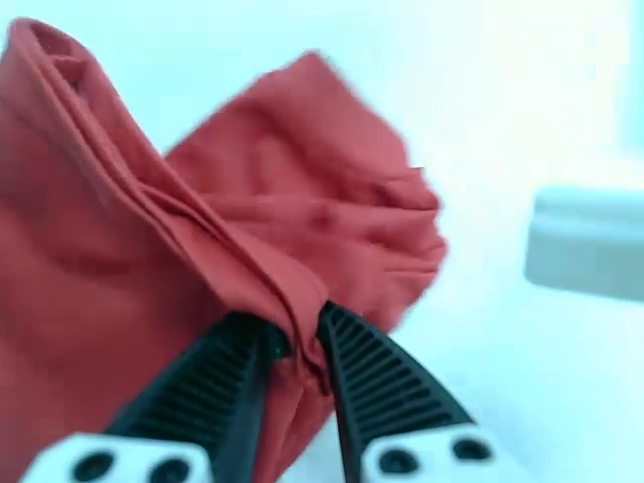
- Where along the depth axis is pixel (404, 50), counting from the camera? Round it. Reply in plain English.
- In camera coordinates, pixel (404, 50) has a depth of 0.18m.
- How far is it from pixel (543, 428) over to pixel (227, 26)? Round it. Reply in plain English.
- As the crow flies, pixel (543, 428) to pixel (227, 26) is 0.20m.
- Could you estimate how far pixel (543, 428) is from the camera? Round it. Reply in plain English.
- Looking through the camera, pixel (543, 428) is about 0.17m away.
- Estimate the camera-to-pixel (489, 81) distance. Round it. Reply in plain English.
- The range from the camera to pixel (489, 81) is 0.18m.
